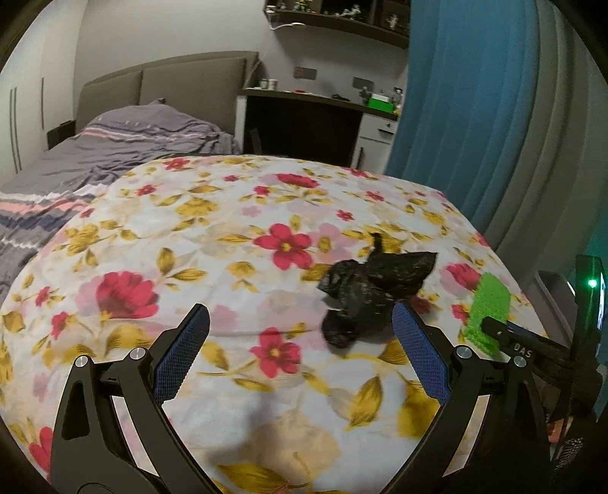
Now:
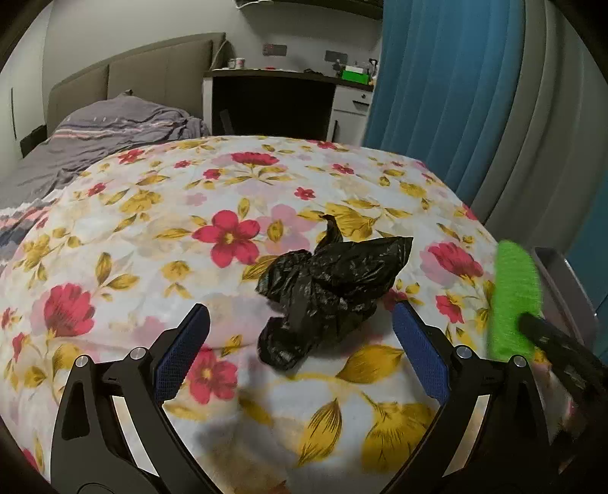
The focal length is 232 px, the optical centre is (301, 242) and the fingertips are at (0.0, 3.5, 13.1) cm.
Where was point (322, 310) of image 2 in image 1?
[375, 300]
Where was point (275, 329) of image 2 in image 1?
[332, 318]
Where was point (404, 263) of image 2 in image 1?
[432, 271]
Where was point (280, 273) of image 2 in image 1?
[338, 274]
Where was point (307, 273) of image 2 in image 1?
[362, 274]
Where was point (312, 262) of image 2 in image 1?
[366, 266]
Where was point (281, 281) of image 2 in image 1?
[340, 280]
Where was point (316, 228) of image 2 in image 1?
[357, 245]
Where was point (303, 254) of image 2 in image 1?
[353, 262]
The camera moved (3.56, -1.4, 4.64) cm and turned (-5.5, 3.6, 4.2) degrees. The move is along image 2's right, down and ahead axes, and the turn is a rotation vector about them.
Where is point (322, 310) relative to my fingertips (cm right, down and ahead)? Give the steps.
Match in image 1: (375, 300)
Lens distortion: too large to triangulate
Depth: about 12.5 cm
Right of the camera: about 1.2 cm
Down from the camera: about 3.8 cm
From the fingertips = (right, down, depth) - fingertips = (1.2, 3.8, 12.5) - (0.0, 3.5, 13.1) = (1.2, 0.3, -0.6) cm
Between the fingers? yes
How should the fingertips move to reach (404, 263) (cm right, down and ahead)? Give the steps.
Match in image 1: (432, 271)
Lens distortion: too large to triangulate
Depth: about 14.0 cm
Right of the camera: about 6.7 cm
Down from the camera: about 1.3 cm
From the fingertips = (right, down, depth) - fingertips = (6.7, 1.3, 14.0) - (0.0, 3.5, 13.1) = (6.7, -2.2, 0.9) cm
Between the fingers? no
